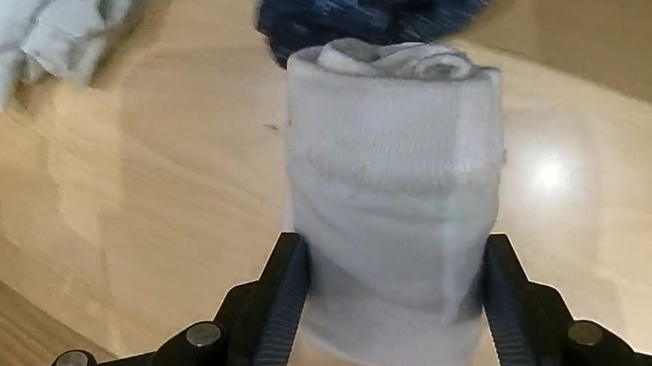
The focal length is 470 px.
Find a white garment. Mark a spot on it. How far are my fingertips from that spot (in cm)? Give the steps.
Where the fingertips would meet: at (391, 253), depth ≈ 12.9 cm
White garment: at (396, 131), depth ≈ 9.1 cm
Ahead = object depth - fingertip depth = 9.1 - 12.9 = -3.8 cm
Right of the fingertips ≈ 0.1 cm
Down from the fingertips ≈ -3.5 cm
Total distance = sqrt(ahead^2 + right^2 + down^2) = sqrt((-3.8)^2 + 0.1^2 + (-3.5)^2) = 5.2 cm
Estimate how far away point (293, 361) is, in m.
0.145
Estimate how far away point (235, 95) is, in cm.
14.8
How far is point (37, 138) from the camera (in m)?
0.151
